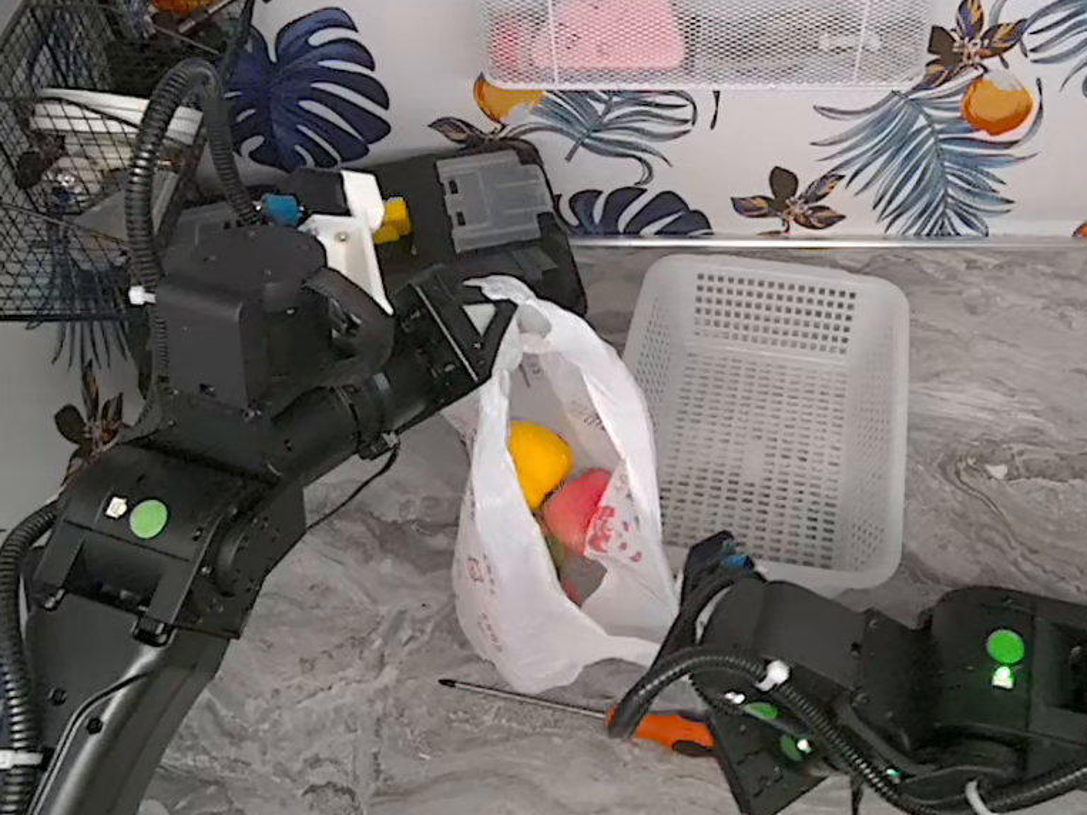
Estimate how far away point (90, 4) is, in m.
0.963
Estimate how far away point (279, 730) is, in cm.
89.1
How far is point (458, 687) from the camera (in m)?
0.906
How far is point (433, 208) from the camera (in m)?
1.023
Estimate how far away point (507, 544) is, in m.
0.656
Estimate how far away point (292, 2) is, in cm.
102.3
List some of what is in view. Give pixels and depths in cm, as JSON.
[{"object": "pink triangle card", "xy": [616, 9], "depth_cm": 94.7}]
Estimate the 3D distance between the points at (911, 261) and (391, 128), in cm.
60.3
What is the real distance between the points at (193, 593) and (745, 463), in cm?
67.5
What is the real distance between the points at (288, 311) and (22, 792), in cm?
20.6
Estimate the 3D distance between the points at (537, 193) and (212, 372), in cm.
63.0
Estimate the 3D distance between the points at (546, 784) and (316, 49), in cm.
73.3
